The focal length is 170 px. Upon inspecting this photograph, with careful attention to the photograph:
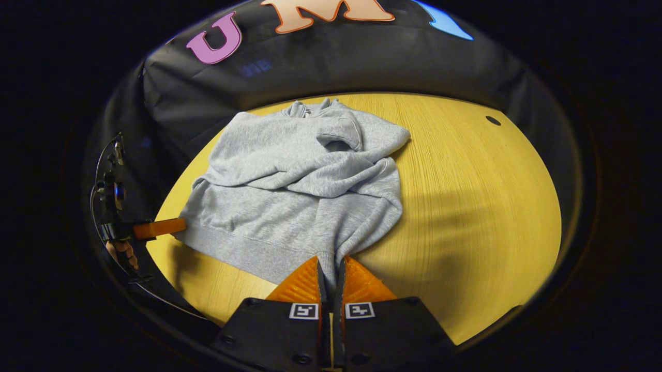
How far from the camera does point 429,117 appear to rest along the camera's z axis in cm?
31.6

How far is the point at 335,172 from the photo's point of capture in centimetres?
19.7

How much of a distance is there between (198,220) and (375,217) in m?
0.289

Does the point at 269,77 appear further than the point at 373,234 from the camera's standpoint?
Yes

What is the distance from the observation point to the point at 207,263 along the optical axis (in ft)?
0.637

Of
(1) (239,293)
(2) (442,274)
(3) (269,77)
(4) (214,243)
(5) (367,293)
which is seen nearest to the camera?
(5) (367,293)

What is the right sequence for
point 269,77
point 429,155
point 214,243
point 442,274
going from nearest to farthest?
point 442,274, point 214,243, point 429,155, point 269,77

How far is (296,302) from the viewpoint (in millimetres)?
66

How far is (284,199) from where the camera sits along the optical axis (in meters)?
0.221

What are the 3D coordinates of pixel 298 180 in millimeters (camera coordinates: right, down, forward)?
(-45, -15, 224)

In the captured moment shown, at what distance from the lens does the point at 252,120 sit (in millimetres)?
311

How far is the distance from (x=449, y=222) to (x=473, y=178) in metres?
0.106

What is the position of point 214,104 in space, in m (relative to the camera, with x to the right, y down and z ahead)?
(-0.517, -0.429, 0.499)

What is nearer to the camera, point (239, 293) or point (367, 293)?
point (367, 293)

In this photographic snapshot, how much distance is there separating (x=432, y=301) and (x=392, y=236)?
10.8 centimetres

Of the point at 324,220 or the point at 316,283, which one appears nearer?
the point at 316,283

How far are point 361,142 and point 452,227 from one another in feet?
0.598

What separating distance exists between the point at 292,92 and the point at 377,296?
2.106 ft

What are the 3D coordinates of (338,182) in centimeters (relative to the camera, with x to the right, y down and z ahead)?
(0.8, -1.0, 19.5)

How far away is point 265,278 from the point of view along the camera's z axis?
0.156 m

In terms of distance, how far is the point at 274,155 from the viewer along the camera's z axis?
0.916 feet

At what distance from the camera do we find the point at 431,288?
130mm

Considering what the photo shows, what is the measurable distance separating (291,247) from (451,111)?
1.678 feet
